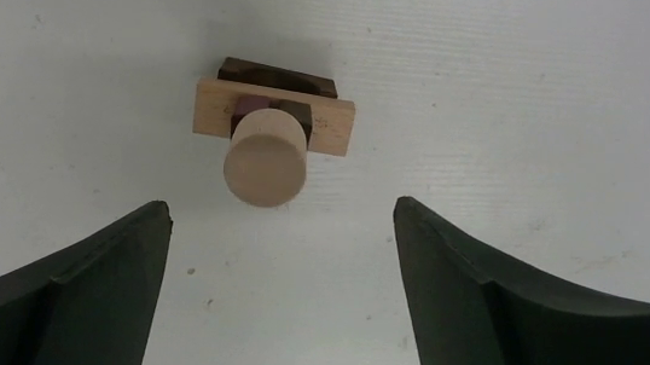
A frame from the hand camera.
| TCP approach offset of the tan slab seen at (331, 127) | 2.8 inches |
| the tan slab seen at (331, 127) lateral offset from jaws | Right: 0.8 inches |
